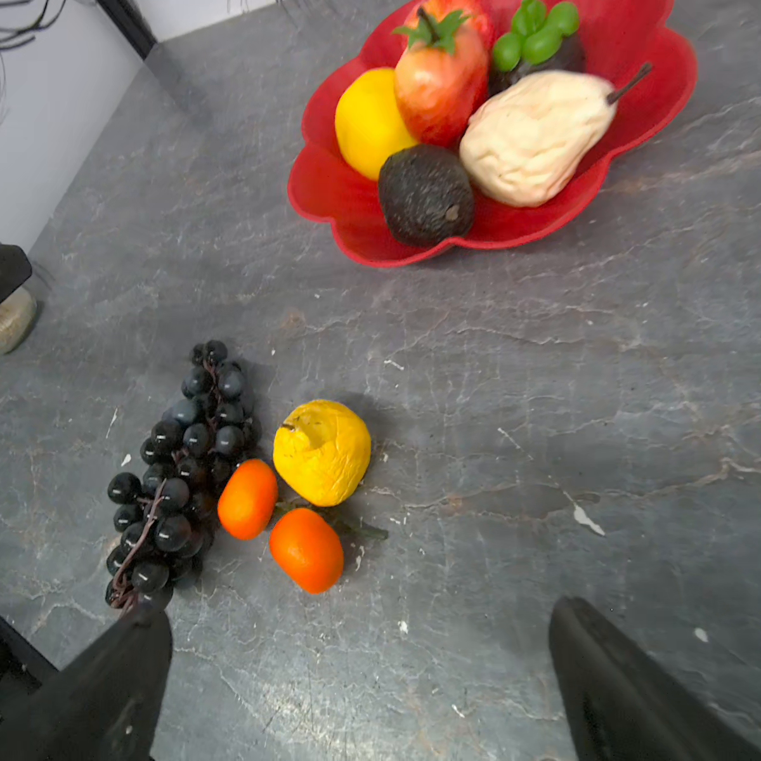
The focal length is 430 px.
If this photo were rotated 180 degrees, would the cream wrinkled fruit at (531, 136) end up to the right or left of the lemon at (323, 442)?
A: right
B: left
B
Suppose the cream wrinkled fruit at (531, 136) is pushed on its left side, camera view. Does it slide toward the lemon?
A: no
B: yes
A
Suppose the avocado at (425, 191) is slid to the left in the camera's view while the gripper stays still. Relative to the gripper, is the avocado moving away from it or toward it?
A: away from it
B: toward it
B
